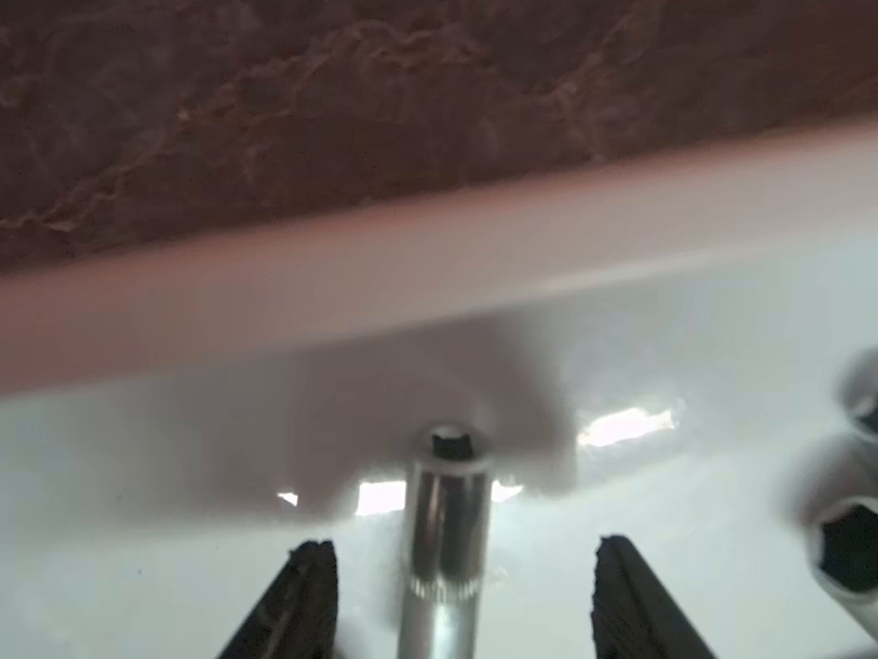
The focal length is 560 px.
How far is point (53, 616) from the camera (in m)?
0.105
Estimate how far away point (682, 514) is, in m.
0.111
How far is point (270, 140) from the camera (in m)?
0.092
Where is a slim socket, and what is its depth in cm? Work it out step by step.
Position in the image: (449, 487)
Edges: (406, 570), (482, 575)
Span in pixels = sqrt((482 - 406)^2 + (575 - 570)^2) = 76 px
True span: about 1.3 cm
Distance from the camera = focal length * true span / span in pixels = 560 * 1.3 / 76 = 9.6 cm
